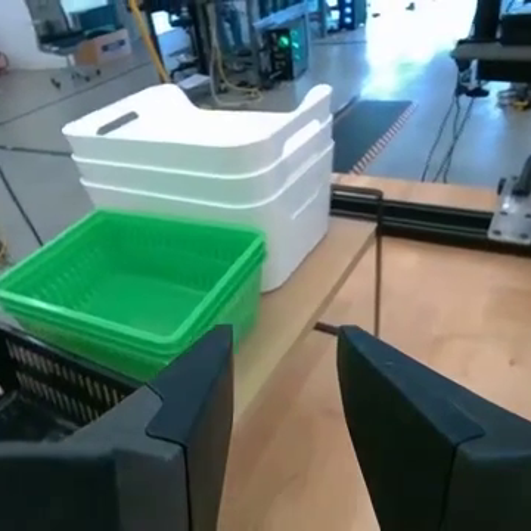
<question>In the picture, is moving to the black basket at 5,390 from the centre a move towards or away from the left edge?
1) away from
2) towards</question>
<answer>2</answer>
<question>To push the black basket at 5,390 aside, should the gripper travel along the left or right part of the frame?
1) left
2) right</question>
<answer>1</answer>
